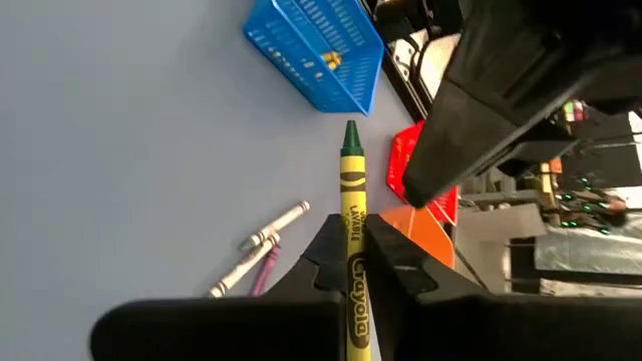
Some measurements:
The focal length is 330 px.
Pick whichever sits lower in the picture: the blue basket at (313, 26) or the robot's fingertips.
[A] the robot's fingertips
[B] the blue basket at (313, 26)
A
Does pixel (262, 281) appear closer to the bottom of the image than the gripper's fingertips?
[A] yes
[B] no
A
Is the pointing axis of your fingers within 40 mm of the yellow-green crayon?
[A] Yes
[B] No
A
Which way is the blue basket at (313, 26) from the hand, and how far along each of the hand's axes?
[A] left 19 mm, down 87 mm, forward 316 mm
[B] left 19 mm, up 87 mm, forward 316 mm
B
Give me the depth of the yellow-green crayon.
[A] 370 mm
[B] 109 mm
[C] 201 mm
B
